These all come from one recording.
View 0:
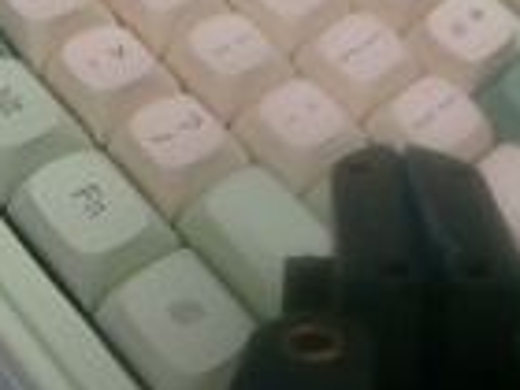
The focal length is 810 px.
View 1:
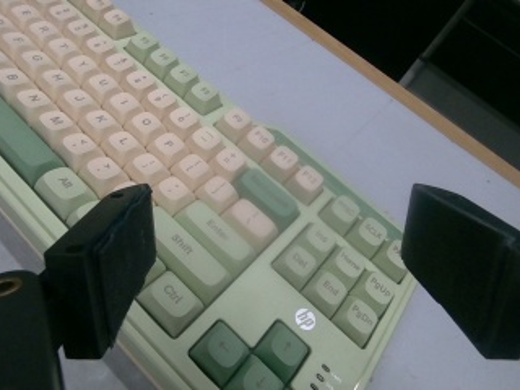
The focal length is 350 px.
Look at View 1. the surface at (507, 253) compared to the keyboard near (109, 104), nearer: surface at (507, 253)
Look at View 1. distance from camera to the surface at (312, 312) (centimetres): 16.6
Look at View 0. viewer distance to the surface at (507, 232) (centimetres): 8.7
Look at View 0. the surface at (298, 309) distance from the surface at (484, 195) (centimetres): 2.7
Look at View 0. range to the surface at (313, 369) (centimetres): 6.9
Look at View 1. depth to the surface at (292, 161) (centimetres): 20.7
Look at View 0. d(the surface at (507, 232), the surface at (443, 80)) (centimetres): 6.2
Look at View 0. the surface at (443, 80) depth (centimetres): 14.3
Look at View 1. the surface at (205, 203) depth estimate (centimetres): 18.0
